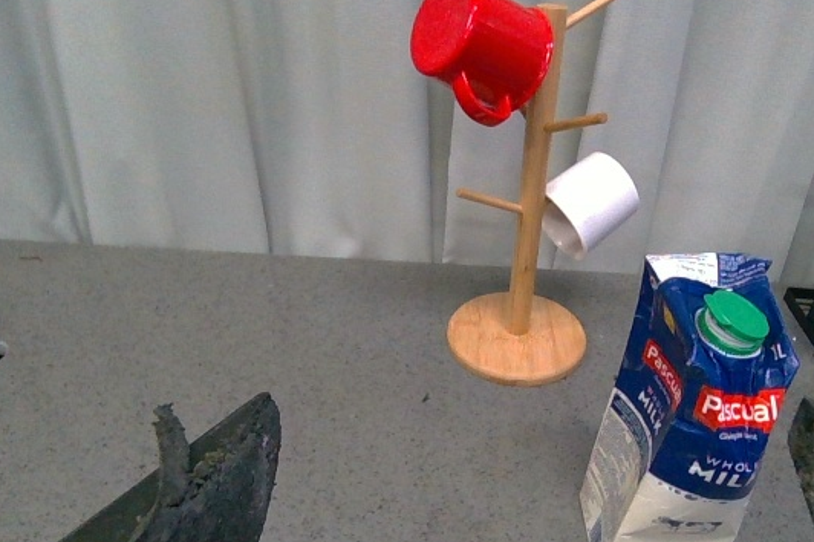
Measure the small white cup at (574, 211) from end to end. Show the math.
Real size ≈ 8.5 cm
Edges: (547, 235), (623, 169)
Apparent size = √((623 − 547)² + (235 − 169)²) = 101 px
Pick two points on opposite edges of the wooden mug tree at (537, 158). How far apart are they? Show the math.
Real size ≈ 29.6 cm
Edges: (505, 383), (559, 5)
Apparent size = √((559 − 505)² + (383 − 5)²) = 382 px
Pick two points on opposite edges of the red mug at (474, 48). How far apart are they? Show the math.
Real size ≈ 9.4 cm
Edges: (414, 18), (540, 81)
Apparent size = √((540 − 414)² + (81 − 18)²) = 141 px
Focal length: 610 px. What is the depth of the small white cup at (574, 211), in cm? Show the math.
Depth = focal length × real size / apparent size = 610 × 8.5 / 101 = 51.3 cm
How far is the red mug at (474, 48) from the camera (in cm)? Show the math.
Depth = focal length × real size / apparent size = 610 × 9.4 / 141 = 40.7 cm
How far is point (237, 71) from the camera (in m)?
0.591
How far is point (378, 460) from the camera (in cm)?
45.4
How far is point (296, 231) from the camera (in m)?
0.692
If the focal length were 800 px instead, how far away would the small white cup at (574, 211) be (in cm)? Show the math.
Depth = focal length × real size / apparent size = 800 × 8.5 / 101 = 67.3 cm
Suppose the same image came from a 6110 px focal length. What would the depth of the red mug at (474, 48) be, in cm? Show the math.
Depth = focal length × real size / apparent size = 6110 × 9.4 / 141 = 407.3 cm
